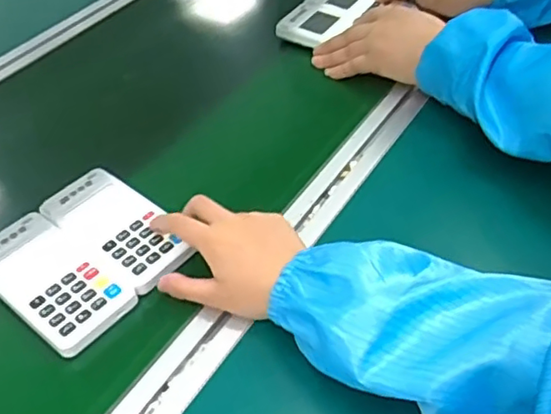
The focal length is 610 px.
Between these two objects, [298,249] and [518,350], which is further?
[298,249]

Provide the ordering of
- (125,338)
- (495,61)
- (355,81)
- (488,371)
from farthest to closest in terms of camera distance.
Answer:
(355,81) → (495,61) → (125,338) → (488,371)

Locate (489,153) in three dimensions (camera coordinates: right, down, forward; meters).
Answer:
(0.206, -0.051, 0.574)

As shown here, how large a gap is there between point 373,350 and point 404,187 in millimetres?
300

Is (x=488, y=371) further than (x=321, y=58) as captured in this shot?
No

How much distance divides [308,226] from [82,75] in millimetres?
367

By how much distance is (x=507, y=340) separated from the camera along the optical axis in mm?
363

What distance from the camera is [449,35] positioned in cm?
56.8

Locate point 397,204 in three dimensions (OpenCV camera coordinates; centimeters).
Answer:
(13.2, -0.2, 65.2)

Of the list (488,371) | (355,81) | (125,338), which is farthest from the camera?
(355,81)

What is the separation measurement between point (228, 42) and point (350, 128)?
222 mm

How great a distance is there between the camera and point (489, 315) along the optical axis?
15.04 inches

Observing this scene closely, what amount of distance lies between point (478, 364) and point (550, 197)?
243mm

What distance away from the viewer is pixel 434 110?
24.65 inches

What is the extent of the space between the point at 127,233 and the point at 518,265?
0.365 m

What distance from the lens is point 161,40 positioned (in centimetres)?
74.8

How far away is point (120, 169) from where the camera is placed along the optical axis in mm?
660

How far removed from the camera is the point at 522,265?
0.574 m

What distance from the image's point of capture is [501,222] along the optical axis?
576 mm

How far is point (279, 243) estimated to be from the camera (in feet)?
1.501

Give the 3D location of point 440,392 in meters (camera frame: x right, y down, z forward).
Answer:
(0.098, 0.110, 0.357)

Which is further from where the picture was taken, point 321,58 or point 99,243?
point 321,58

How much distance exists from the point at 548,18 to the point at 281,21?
1.053 feet
